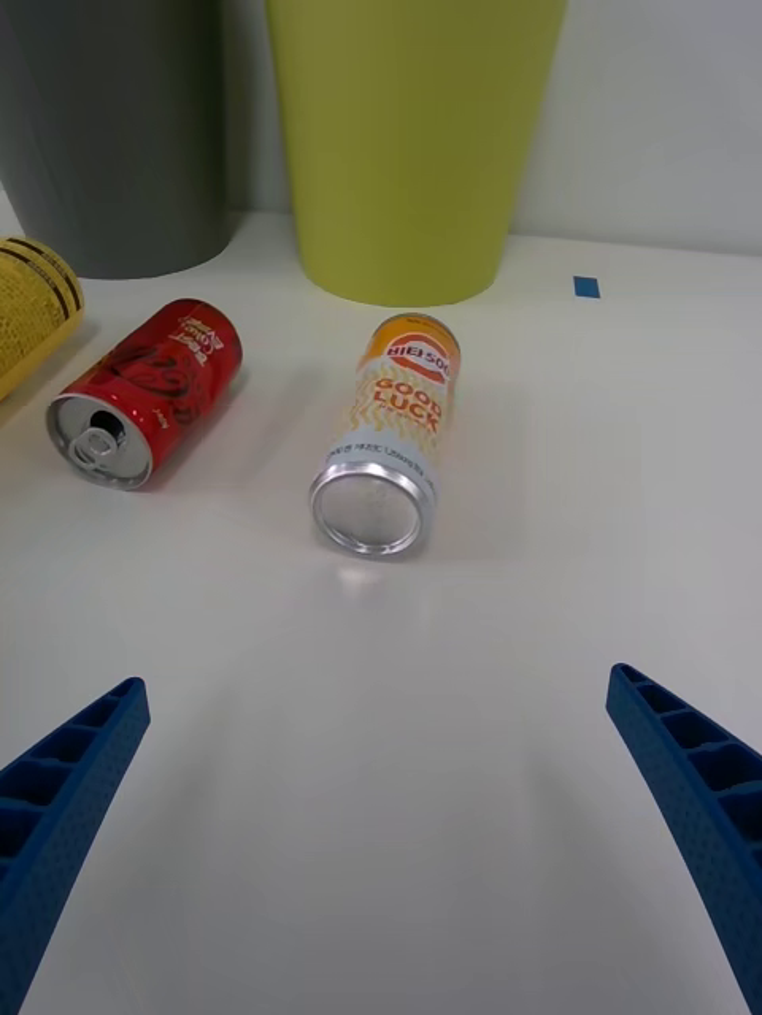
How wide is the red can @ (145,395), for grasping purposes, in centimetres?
5.2 cm

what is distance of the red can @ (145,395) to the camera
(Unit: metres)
0.278 m

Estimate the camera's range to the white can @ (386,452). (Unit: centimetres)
24.4 cm

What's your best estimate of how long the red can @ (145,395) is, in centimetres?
11.1 cm

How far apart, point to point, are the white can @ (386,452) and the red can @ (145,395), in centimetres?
11.6 cm

